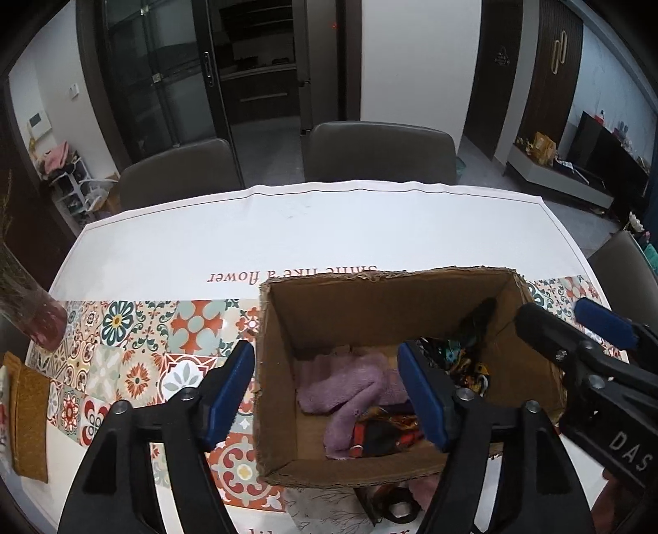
Q: Tell me the distance between the point at (x=272, y=146) and the cardboard box at (x=370, y=302).
A: 2.552 m
Q: The point at (x=346, y=126) and the point at (x=136, y=320): distance?
A: 0.597 m
Q: How far away does the cardboard box at (x=370, y=302) sit from the point where this was shot?
A: 0.219 m
Q: Find out if the point at (x=448, y=197) is farther than 0.7 m from the camera
(Y/N)
A: N
Q: Report the point-to-point distance between the point at (x=525, y=268) and the point at (x=381, y=323).
A: 0.371 m
Q: How far does the point at (x=351, y=83) sit from the point at (x=448, y=197)?
A: 0.889 m
Q: Which is the closer of the two, the point at (x=351, y=83) or the point at (x=346, y=126)?
A: The point at (x=346, y=126)
